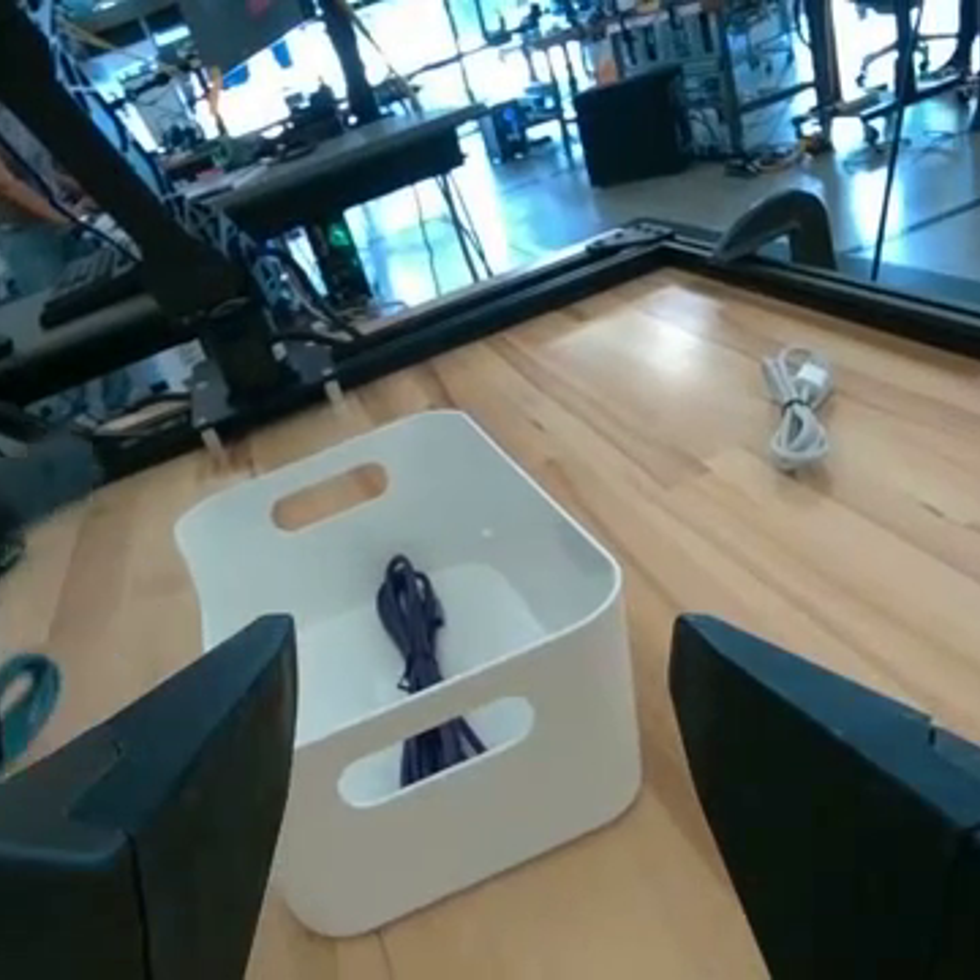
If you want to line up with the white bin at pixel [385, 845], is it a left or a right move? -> With respect to the fingers, the white bin at pixel [385, 845] is located on the left.
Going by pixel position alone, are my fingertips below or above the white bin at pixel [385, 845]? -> The fingertips appear above the white bin at pixel [385, 845] in the photo.
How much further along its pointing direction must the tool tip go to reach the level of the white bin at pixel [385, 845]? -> The approach-axis offset between the TCP and the white bin at pixel [385, 845] is 11.4 cm.
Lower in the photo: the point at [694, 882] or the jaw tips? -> The point at [694, 882] is lower in the photo.
